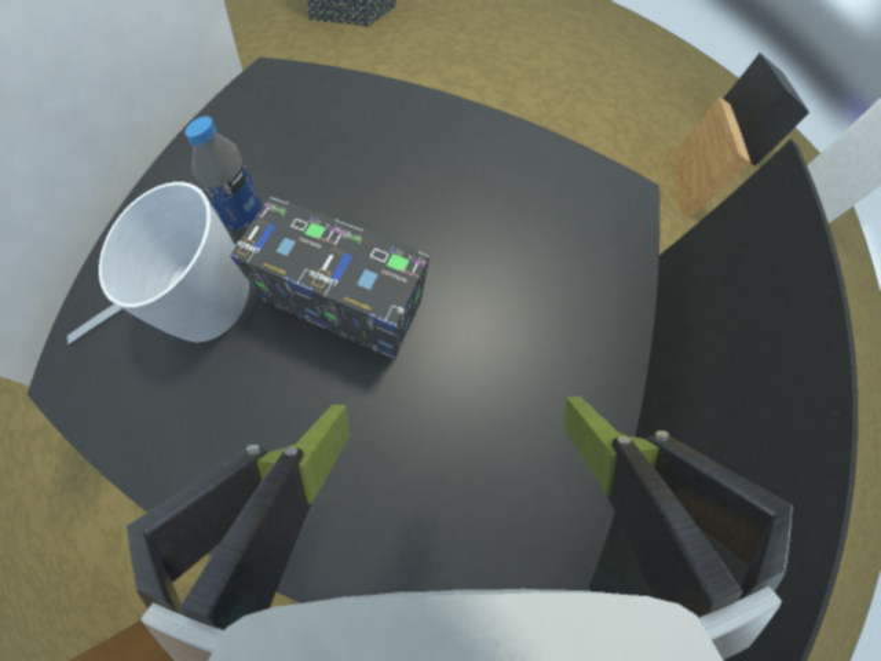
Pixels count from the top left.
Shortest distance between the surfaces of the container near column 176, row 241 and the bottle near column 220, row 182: 19 mm
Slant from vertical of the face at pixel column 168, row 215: 1°
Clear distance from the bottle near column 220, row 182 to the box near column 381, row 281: 68 mm
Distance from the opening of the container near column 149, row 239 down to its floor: 125 mm
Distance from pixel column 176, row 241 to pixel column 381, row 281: 284 mm
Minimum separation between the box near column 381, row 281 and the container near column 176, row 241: 18 mm
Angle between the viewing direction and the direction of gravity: 19°
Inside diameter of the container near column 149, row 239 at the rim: 129 mm
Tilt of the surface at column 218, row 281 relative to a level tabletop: 88°
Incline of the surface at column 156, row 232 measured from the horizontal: 88°
